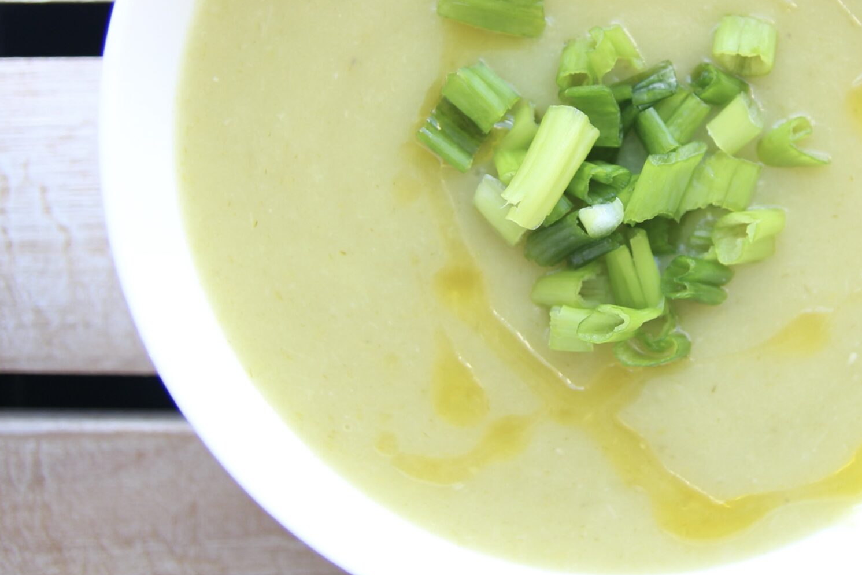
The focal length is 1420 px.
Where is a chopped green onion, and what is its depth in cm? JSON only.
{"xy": [548, 165], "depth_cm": 21.3}
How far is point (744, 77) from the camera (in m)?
0.22
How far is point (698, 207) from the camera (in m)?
0.22
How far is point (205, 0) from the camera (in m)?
0.22
